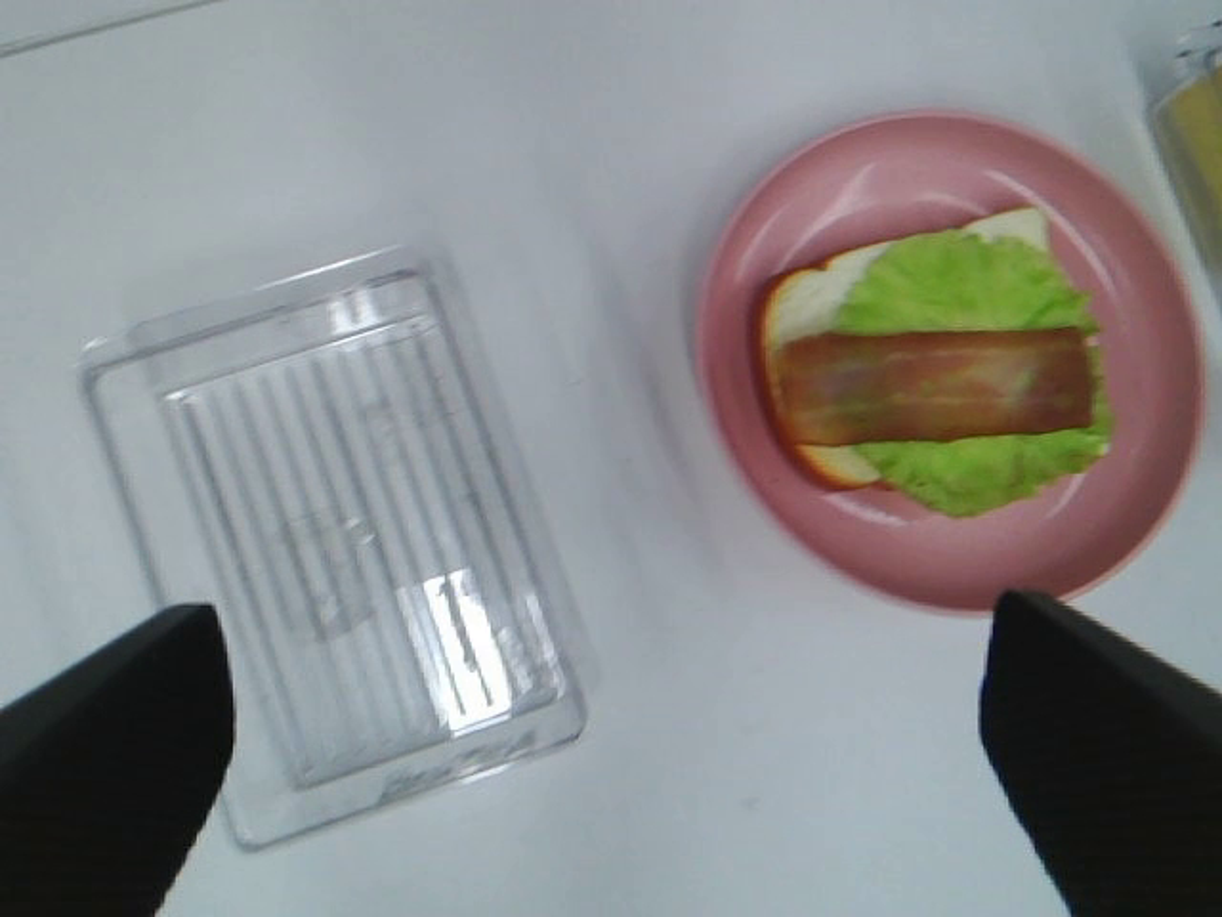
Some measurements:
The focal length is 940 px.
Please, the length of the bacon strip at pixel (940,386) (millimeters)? 128mm
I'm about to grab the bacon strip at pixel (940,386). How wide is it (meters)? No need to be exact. 0.04m
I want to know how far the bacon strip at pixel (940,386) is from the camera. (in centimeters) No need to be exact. 38cm
